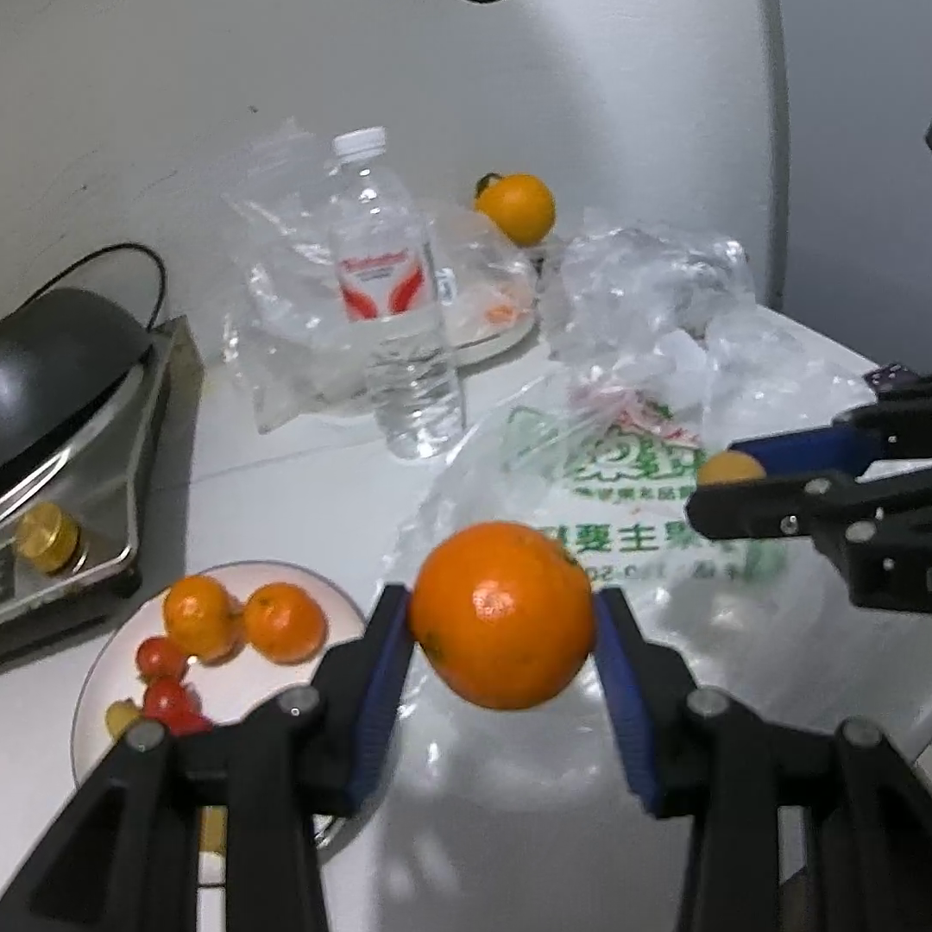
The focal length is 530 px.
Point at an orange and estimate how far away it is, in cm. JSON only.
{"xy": [500, 614], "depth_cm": 10.1}
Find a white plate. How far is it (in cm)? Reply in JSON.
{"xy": [231, 689], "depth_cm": 22.9}
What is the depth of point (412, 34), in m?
0.478
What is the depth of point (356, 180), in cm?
28.1
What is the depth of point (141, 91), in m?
0.386
